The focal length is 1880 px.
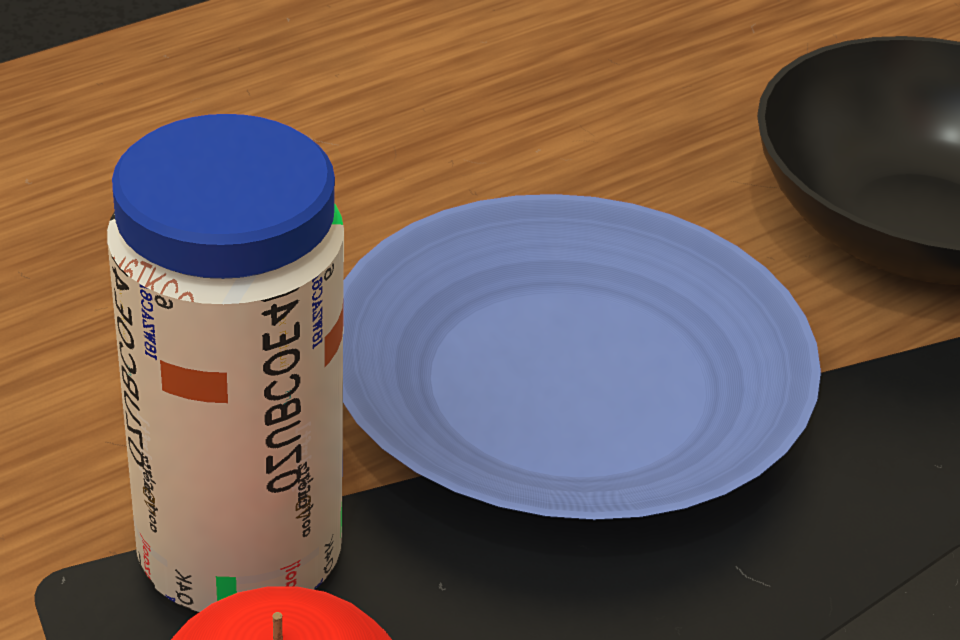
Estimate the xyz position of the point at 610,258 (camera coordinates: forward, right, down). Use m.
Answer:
(0.724, 0.050, -0.024)

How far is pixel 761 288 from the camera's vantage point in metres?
0.70

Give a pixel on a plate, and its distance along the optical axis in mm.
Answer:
[575, 356], 691 mm

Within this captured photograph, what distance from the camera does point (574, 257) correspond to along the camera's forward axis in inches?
28.54

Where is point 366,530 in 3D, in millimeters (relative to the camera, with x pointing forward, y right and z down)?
(624, -38, 70)

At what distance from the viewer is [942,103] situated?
804 millimetres

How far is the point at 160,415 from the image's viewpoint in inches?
21.14

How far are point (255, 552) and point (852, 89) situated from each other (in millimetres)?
365

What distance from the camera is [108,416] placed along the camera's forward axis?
0.66 meters

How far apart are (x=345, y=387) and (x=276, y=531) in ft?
0.29

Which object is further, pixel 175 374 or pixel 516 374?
pixel 516 374

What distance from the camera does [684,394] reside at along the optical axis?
0.68 m

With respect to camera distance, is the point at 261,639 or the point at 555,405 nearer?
the point at 261,639

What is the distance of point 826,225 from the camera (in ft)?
2.34

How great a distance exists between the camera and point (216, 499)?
552 mm

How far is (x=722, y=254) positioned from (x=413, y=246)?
0.384 feet

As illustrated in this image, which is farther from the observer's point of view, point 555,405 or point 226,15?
point 226,15

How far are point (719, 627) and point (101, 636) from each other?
19.4 centimetres
